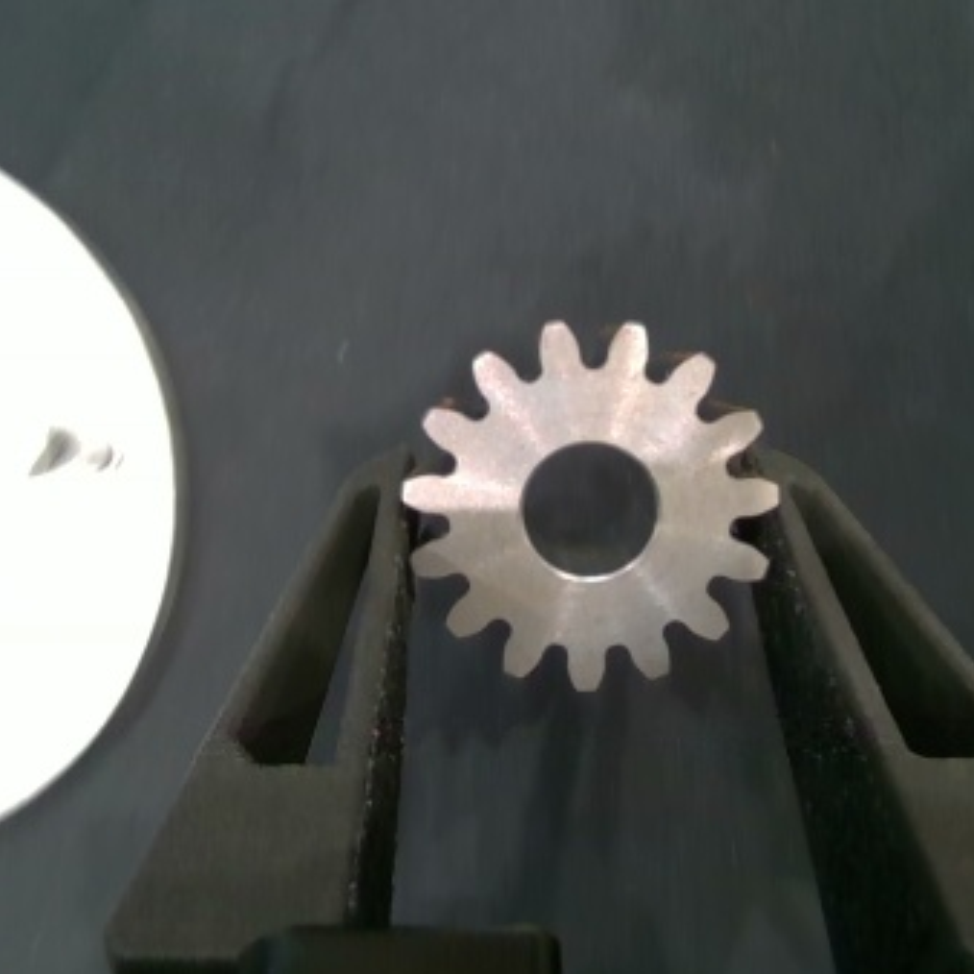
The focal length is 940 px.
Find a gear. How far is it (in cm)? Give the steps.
Pixel: (580, 404)
Opposite edges: (413, 507), (770, 507)
Size in pixels = 770 - 413 = 357 px
Actual size: about 4.0 cm
Depth = focal length * actual size / size in pixels = 940 * 4.0 / 357 = 10.5 cm
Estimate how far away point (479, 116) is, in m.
0.169
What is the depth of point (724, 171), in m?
0.168
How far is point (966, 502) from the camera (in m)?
0.173
